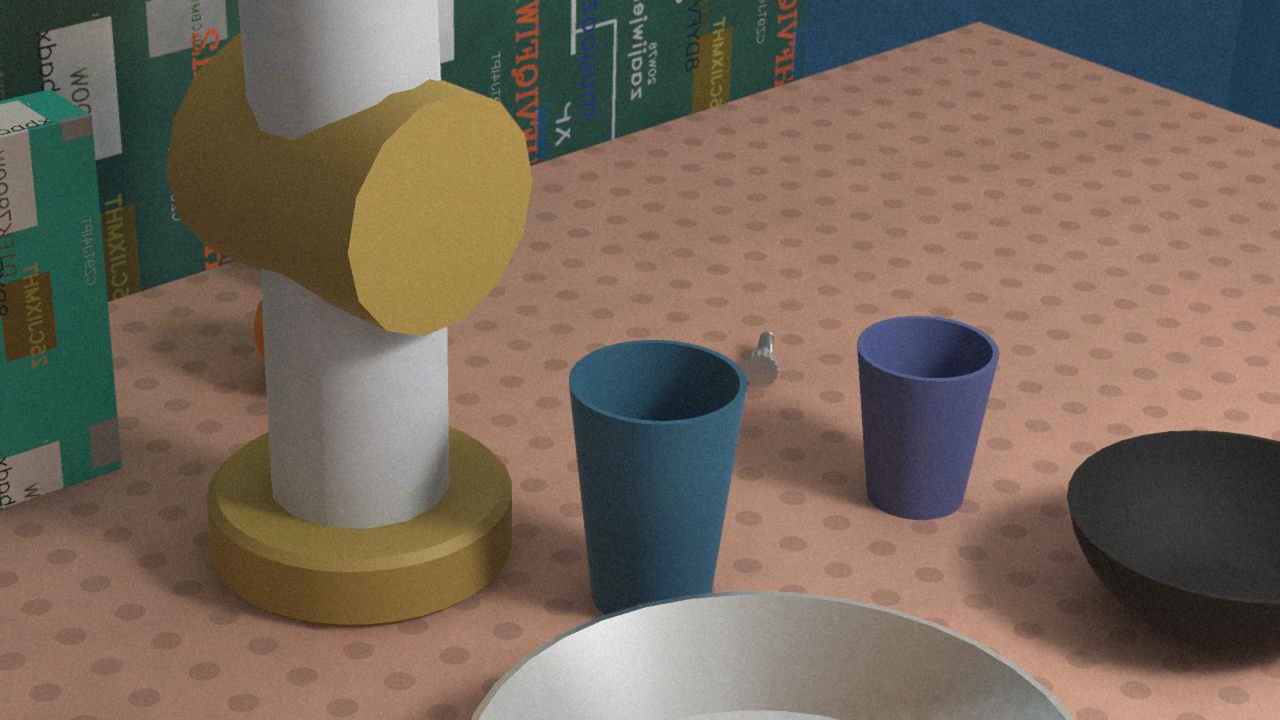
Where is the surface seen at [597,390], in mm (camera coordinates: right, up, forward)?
(-19, -13, 1067)

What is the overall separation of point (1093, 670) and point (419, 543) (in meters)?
0.295

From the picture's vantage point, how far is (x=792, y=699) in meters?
1.009

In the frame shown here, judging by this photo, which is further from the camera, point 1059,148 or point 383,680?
point 1059,148

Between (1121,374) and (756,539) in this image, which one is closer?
(756,539)

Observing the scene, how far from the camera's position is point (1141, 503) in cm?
112.7

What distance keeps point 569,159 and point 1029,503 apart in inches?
18.37

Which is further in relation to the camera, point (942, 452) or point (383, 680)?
point (942, 452)

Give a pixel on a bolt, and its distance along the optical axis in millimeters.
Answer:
(762, 363), 1260 millimeters

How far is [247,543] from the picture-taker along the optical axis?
3.477 ft

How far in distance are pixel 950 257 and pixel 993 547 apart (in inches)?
12.40

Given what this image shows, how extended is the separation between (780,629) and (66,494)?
36.3cm

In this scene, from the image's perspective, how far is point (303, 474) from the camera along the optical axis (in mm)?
1063

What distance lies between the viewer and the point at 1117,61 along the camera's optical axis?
3688 mm

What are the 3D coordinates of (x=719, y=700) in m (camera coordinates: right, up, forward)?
(0.033, -0.140, 1.008)

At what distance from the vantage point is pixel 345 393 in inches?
40.86

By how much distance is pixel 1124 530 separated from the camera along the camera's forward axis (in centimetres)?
111.7

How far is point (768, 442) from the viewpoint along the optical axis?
1216mm
